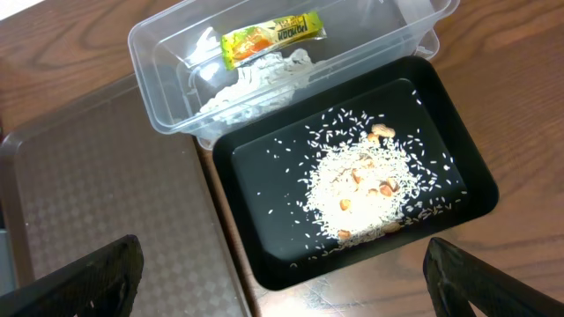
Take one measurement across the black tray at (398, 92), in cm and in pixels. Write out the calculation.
True size ≈ 27.6 cm
Edge pixels: (233, 215), (464, 128)
Apparent size = √((464 - 233)² + (215 - 128)²) = 247 px
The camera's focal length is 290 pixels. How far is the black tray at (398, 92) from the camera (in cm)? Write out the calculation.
Depth = focal length · true size / apparent size = 290 · 27.6 / 247 = 32.4 cm
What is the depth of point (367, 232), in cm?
33.6
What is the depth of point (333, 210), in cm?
34.5
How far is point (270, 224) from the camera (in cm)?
35.6
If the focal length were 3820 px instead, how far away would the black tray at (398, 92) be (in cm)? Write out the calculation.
Depth = focal length · true size / apparent size = 3820 · 27.6 / 247 = 426.9 cm
